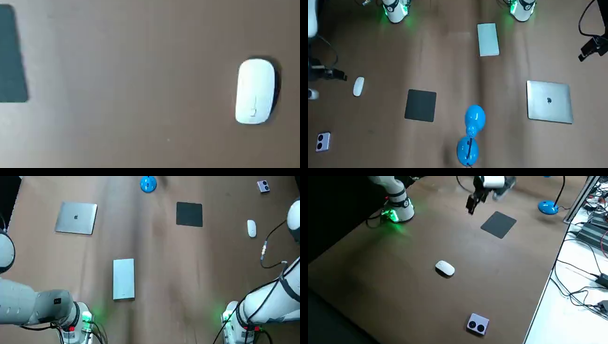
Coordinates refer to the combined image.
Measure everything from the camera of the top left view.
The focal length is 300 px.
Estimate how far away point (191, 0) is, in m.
0.462
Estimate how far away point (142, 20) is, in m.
0.473
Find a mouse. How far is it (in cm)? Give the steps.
Location: (255, 90)
Edge pixels: (253, 123), (259, 58)
Apparent size = √((259 - 253)² + (123 - 58)²) = 65 px
True size ≈ 11.4 cm
Distance from the camera = focal length · true size / apparent size = 300 · 11.4 / 65 = 52.6 cm
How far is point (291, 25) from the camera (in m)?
0.471
